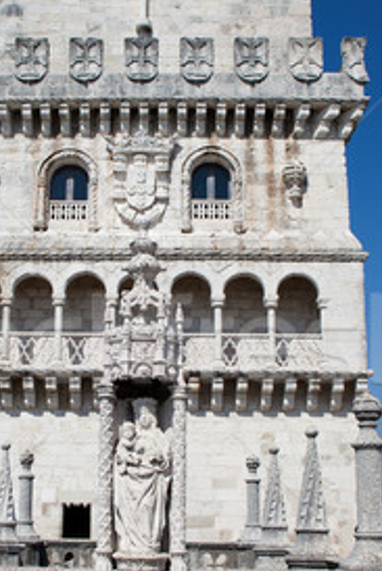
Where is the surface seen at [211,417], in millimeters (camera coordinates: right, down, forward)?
(634, 4072, 25165)

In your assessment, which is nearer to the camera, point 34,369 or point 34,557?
point 34,557

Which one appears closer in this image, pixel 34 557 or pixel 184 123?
pixel 34 557

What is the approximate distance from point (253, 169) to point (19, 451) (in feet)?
38.3

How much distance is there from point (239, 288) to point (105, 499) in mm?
17543

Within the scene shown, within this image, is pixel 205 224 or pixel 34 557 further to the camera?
pixel 205 224

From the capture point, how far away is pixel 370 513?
10355mm

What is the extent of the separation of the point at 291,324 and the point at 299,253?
244 centimetres

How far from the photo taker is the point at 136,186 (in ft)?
87.1

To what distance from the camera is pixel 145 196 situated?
26.4 meters

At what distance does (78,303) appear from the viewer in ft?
87.9

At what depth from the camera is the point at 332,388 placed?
25.2m

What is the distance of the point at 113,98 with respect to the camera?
2681 centimetres

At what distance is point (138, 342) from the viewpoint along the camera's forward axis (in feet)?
35.1

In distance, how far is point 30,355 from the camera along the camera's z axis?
25258 mm

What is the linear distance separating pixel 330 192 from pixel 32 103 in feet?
32.9

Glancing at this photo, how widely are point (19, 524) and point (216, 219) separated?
1316 centimetres

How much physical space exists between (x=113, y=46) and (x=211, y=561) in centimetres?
1940

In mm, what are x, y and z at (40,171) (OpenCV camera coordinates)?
(-4897, -3684, 26860)

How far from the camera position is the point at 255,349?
2574cm

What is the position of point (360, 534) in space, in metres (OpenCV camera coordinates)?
(2.12, 3.13, 10.31)
